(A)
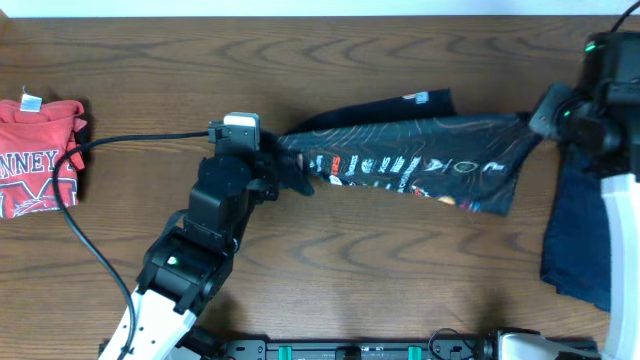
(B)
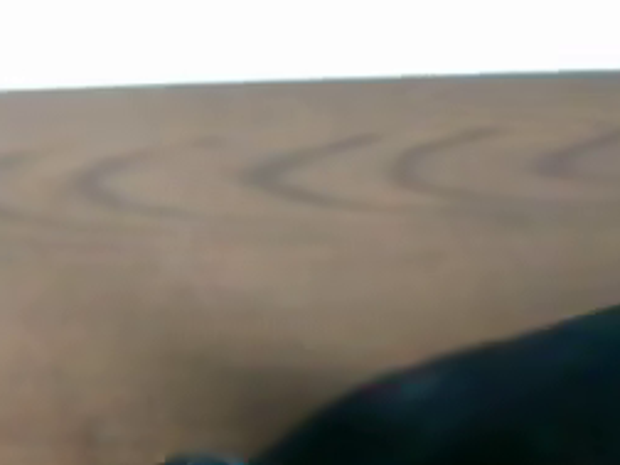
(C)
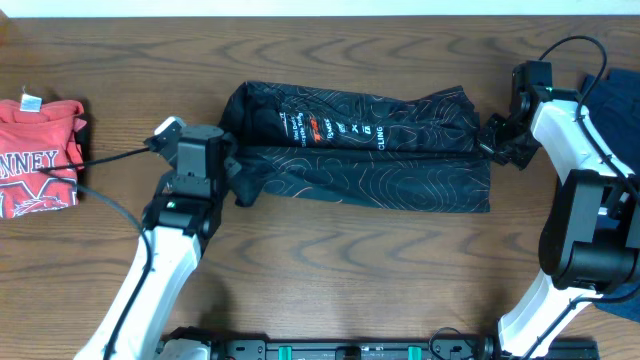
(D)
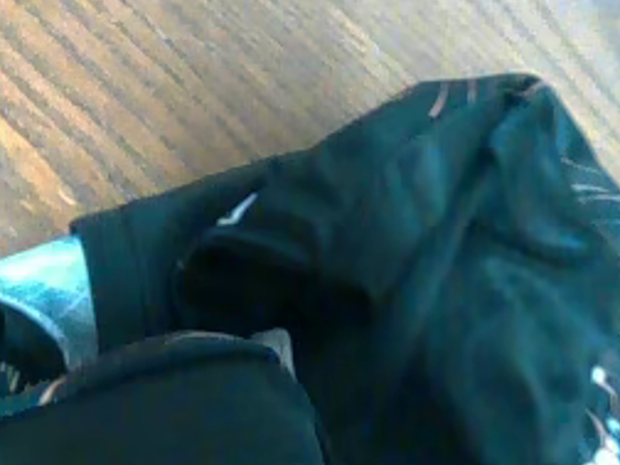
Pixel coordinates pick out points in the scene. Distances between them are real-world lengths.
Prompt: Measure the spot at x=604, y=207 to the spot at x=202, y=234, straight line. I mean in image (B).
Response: Taking depth into account, the spot at x=604, y=207 and the spot at x=202, y=234 are 26.0 centimetres apart.

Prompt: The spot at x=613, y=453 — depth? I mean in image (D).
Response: Relative to the camera, the spot at x=613, y=453 sits at a depth of 29.7 centimetres.

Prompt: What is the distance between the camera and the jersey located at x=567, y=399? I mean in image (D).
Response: The jersey located at x=567, y=399 is at a depth of 28.3 centimetres.

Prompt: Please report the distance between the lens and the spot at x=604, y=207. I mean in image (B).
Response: Seen from the camera, the spot at x=604, y=207 lies at a depth of 53.2 centimetres.

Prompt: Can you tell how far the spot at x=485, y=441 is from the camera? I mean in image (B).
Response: The depth of the spot at x=485, y=441 is 39.6 centimetres.

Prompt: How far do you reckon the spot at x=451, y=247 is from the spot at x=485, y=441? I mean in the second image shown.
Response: The distance of the spot at x=451, y=247 from the spot at x=485, y=441 is about 13.5 centimetres.

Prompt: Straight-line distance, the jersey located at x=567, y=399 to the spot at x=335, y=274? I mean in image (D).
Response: Straight-line distance, the jersey located at x=567, y=399 to the spot at x=335, y=274: 10.5 centimetres.

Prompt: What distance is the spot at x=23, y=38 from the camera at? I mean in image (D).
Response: Along the camera's viewing axis, the spot at x=23, y=38 is 25.7 centimetres out.

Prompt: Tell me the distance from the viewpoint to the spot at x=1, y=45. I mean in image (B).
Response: The camera sees the spot at x=1, y=45 at a depth of 52.5 centimetres.

